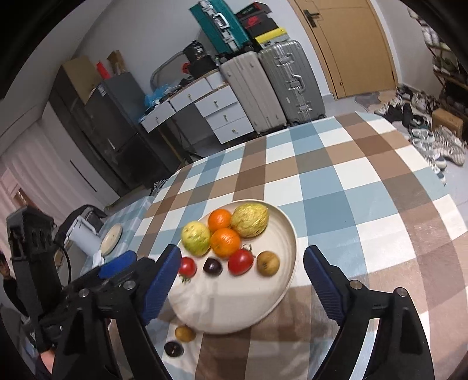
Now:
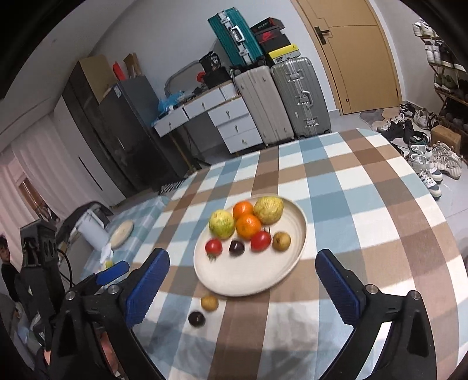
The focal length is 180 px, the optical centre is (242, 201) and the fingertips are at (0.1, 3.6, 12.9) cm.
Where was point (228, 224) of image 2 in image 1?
[201, 240]
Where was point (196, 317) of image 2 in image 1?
[172, 349]
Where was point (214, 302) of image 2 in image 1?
[190, 333]
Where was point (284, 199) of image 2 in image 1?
[270, 205]
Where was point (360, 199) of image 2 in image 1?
[366, 202]
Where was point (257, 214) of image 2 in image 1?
[235, 227]
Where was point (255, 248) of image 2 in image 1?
[234, 271]
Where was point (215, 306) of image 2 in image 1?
[192, 336]
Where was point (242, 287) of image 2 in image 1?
[220, 321]
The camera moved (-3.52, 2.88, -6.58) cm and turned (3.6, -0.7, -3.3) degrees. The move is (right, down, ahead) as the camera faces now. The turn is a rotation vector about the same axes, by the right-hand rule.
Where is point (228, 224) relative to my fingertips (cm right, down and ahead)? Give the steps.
Match in image 1: (201, 240)
Lens distortion: small
With the camera's turn undone = (201, 240) rotated by (-3.6, 0.7, 3.3) degrees = (200, 249)
Shift in x = 200 - 228 = -28 px
Pixels from centre = 200 - 242 = -42 px
Depth = (focal length * move right - pixels from centre * move ahead) / shift = (180 * (-3.52) - (-42) * (-6.58)) / (-28) = (-633.6 - 276.36) / (-28) = -909.96 / (-28) = 32.5 cm
Right of the camera = (x - centre x) * depth / focal length = (228 - 242) * 32.5 / 180 = -2.5 cm
Down from the camera = (y - centre y) * depth / focal length = (224 - 201) * 32.5 / 180 = 4.2 cm
Offset = (right, down, depth) - fingertips = (-2.5, 4.2, 32.5) - (0.1, 3.6, 12.9) = (-2.6, 0.6, 19.6) cm
Would the fingertips close on that exact spot? no
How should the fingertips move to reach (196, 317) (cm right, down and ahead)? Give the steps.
Match in image 1: (172, 349)
Lens distortion: too large to triangulate
Estimated depth ≈ 21.8 cm
Right of the camera ≈ -6.7 cm
Down from the camera ≈ 17.1 cm
Offset = (right, down, depth) - fingertips = (-6.7, 17.1, 21.8) - (0.1, 3.6, 12.9) = (-6.8, 13.5, 8.9) cm
Would the fingertips close on that exact spot? no
